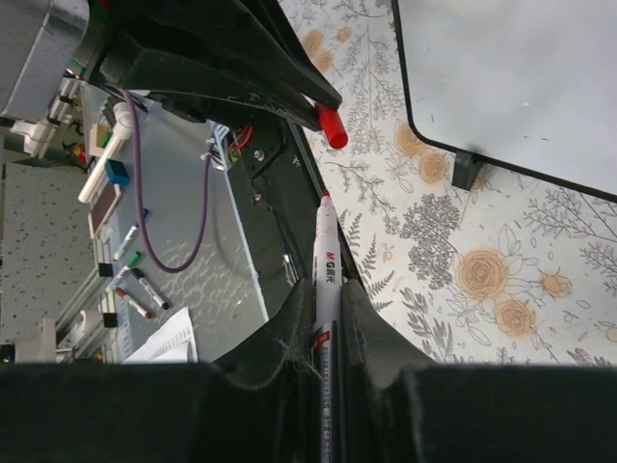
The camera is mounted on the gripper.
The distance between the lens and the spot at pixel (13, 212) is eighty-four inches.
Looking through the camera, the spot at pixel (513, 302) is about twelve inches away.
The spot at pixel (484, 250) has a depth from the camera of thirteen inches.
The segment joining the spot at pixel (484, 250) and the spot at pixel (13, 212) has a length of ninety-five inches.
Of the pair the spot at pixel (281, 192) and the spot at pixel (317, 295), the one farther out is the spot at pixel (281, 192).
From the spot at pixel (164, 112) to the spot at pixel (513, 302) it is twenty-seven inches.
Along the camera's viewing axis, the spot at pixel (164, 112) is thirty-one inches out.
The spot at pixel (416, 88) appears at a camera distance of thirteen inches.
